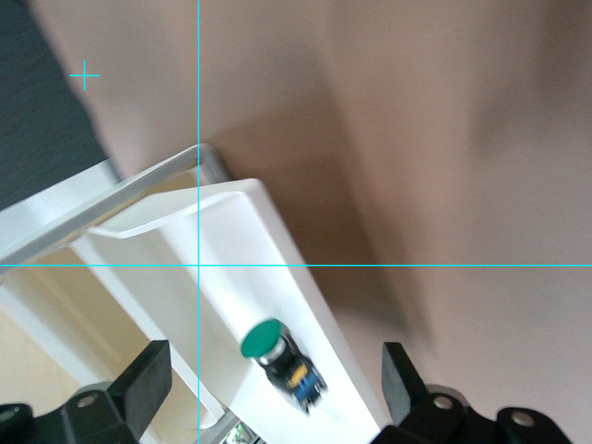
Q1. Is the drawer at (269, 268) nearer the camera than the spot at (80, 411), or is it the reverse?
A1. That would be the spot at (80, 411).

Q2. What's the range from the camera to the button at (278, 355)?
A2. Around 0.30 m.

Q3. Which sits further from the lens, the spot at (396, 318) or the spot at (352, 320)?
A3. The farther one is the spot at (352, 320).

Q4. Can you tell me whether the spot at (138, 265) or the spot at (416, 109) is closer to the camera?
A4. The closer one is the spot at (416, 109).

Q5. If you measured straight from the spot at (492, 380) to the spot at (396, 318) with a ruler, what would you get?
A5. That's roughly 0.08 m.

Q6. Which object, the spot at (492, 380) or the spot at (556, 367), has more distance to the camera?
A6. The spot at (492, 380).

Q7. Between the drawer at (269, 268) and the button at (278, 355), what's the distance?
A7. Straight line: 0.08 m.

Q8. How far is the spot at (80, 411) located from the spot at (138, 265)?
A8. It's about 0.27 m.

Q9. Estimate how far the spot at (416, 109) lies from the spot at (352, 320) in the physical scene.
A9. Looks like 0.25 m.

